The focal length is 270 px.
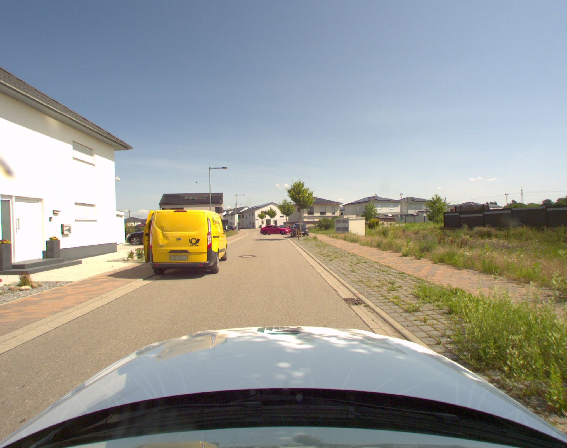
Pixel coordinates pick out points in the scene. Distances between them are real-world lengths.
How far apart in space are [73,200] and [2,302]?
725cm

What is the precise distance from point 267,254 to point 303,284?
22.3 feet

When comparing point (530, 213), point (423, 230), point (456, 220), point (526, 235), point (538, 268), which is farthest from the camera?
point (456, 220)

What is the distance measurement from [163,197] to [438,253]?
203 feet

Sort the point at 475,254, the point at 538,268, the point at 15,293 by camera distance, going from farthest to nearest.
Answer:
1. the point at 475,254
2. the point at 538,268
3. the point at 15,293

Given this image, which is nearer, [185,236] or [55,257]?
[185,236]

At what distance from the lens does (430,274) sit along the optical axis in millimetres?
7206

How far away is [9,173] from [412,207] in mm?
80520

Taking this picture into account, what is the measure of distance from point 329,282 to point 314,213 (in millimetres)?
59362

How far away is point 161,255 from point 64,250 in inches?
249

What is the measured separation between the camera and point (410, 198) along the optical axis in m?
79.2

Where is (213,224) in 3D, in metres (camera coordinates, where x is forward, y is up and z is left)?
(8.34, -0.03, 2.17)

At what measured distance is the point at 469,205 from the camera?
30.1 m

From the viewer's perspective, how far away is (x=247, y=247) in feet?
58.6

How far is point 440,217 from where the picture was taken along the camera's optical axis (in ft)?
132

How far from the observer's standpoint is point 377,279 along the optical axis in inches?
278

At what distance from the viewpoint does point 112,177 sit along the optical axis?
14346 millimetres

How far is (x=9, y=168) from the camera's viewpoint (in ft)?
28.0

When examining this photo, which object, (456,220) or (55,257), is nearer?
(55,257)

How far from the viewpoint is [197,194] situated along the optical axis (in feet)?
210

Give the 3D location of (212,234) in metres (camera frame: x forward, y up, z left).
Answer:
(7.96, -0.31, 2.12)

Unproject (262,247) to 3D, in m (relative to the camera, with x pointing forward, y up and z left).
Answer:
(17.48, -1.50, 1.40)

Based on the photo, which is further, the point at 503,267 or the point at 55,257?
the point at 55,257
